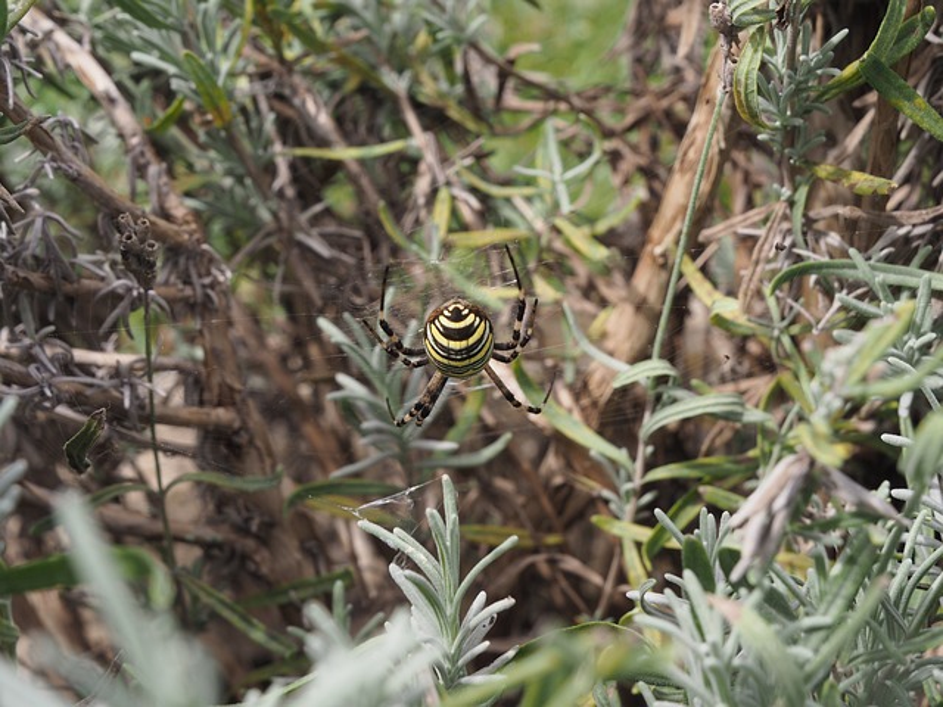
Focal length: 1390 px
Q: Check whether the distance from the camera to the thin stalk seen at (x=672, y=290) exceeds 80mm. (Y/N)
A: Y
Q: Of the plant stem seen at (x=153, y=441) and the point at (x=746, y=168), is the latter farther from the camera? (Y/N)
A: Y
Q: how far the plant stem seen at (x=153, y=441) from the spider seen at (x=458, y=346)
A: 58mm
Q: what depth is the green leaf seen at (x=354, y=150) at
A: 234mm
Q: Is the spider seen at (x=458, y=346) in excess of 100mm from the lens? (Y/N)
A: Y
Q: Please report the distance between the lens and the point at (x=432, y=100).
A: 251mm
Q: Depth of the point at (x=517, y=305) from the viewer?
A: 236mm
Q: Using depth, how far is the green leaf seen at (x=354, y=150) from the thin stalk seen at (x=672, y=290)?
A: 72mm
